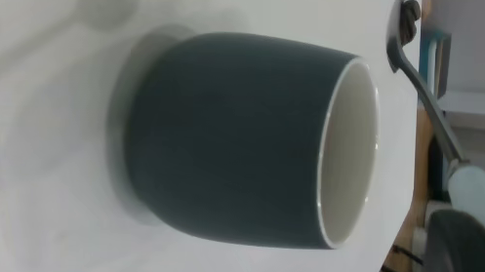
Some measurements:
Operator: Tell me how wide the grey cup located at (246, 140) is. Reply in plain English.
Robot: 11.8 centimeters
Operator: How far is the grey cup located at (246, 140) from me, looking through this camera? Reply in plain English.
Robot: I'd estimate 23.1 centimeters.
